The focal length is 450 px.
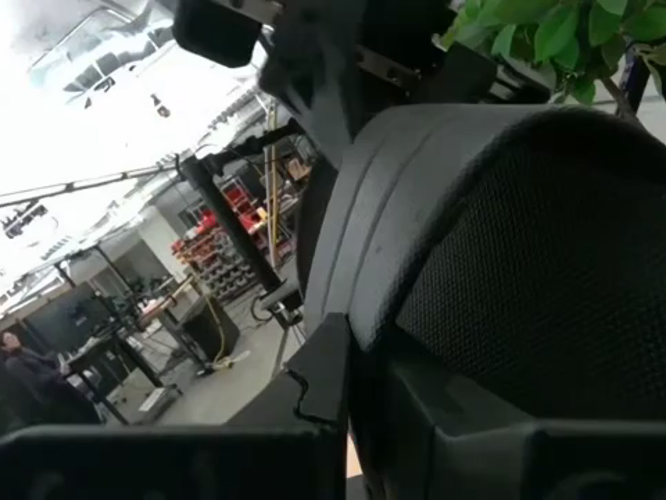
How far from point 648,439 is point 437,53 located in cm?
23.7

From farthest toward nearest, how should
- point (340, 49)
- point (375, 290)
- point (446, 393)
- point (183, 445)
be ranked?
point (340, 49)
point (375, 290)
point (446, 393)
point (183, 445)

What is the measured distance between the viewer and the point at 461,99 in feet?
0.740

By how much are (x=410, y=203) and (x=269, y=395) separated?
4.8cm

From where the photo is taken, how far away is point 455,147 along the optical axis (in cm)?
9.0

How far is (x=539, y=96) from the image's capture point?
9.98 inches

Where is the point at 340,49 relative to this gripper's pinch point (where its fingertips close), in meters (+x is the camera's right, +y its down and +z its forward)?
(-0.002, -0.107, 0.087)

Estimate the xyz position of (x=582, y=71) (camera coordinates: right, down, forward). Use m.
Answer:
(0.212, -0.152, 0.392)

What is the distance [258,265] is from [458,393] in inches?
43.45

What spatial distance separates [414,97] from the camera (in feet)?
0.769

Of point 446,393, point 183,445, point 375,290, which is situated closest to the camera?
point 183,445

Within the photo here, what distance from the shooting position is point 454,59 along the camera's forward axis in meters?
0.232

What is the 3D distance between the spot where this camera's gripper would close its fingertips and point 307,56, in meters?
0.144

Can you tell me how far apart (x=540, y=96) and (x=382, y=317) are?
0.219 meters

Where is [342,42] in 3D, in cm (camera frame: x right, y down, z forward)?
(0.4, -9.1, 19.7)

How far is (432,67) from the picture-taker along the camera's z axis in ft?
0.784

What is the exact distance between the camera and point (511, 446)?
0.039 m

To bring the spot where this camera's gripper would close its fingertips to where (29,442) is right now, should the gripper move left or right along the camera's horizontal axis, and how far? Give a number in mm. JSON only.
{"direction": "left", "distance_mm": 29}

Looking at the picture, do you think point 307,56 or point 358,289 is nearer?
point 358,289

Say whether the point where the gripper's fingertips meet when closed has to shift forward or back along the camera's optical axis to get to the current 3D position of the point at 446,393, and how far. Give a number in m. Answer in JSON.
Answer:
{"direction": "back", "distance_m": 0.043}

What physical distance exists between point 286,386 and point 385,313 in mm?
28

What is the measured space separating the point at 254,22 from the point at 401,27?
74 mm

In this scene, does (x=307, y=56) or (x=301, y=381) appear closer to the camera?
(x=301, y=381)

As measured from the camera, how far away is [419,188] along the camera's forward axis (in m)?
0.092

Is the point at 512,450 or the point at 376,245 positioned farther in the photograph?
the point at 376,245

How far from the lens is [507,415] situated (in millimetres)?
61

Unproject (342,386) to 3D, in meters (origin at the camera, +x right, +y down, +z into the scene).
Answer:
(0.001, 0.021, 0.069)
